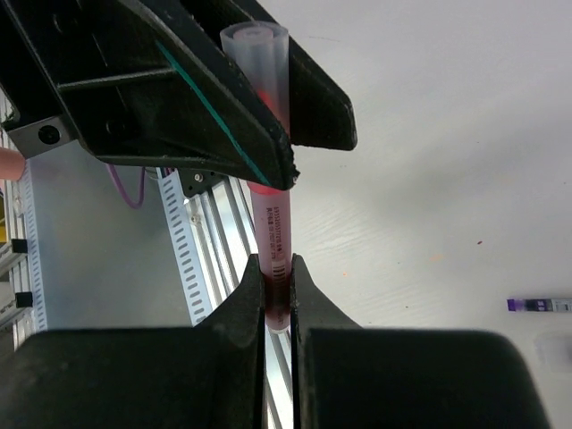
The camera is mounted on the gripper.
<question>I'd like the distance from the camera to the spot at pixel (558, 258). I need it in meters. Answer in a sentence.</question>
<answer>The camera is separated from the spot at pixel (558, 258) by 0.263 meters.</answer>
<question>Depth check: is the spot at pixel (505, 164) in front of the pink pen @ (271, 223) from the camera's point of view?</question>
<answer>No.</answer>
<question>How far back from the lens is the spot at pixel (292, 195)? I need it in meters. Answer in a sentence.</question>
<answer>The spot at pixel (292, 195) lies at roughly 0.389 meters from the camera.</answer>
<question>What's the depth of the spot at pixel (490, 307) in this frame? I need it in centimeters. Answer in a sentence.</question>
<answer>The camera is separated from the spot at pixel (490, 307) by 28.2 centimeters.</answer>
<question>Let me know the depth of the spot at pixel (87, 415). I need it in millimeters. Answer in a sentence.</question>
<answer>The spot at pixel (87, 415) appears at a camera distance of 30 millimeters.</answer>
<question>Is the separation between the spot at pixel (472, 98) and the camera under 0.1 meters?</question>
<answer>No.</answer>
